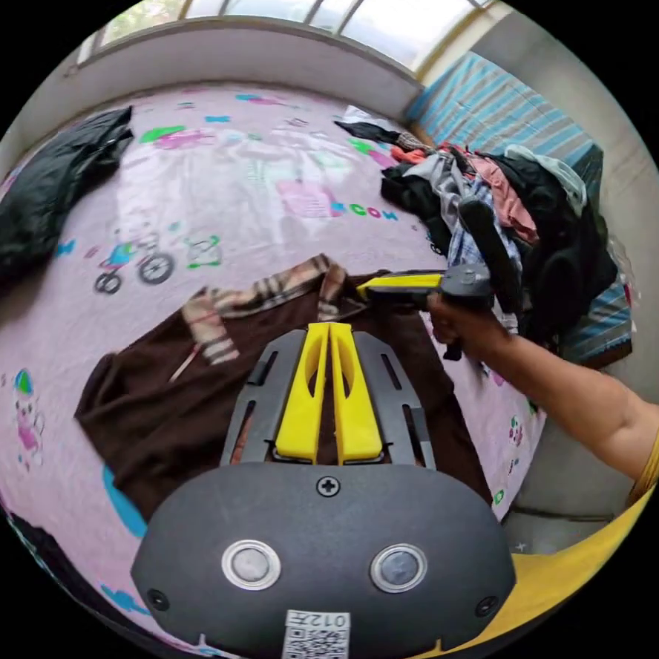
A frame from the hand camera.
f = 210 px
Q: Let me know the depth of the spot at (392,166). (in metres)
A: 0.603 m
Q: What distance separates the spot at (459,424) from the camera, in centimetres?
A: 34.5 cm
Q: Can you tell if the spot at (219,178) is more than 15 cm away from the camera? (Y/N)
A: Y
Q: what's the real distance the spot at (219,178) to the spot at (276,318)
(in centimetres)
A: 33.6 cm
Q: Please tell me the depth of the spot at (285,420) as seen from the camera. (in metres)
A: 0.070 m
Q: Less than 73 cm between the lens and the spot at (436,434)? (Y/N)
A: Y
